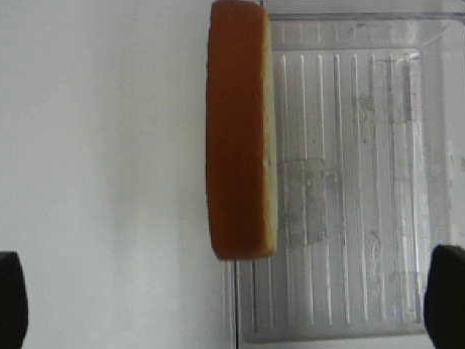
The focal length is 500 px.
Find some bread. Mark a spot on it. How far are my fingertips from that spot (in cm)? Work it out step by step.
Where the fingertips would meet: at (225, 284), depth ~ 12.1 cm
Bread: at (240, 110), depth ~ 16.3 cm
Ahead = object depth - fingertip depth = 16.3 - 12.1 = 4.2 cm
Right of the fingertips ~ 0.5 cm
Down from the fingertips ~ -4.6 cm
Straight-line distance = sqrt(ahead**2 + right**2 + down**2) = sqrt(4.2**2 + 0.5**2 + (-4.6)**2) = 6.2 cm
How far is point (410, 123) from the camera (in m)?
0.31
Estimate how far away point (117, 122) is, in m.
0.29
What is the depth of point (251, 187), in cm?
16.4
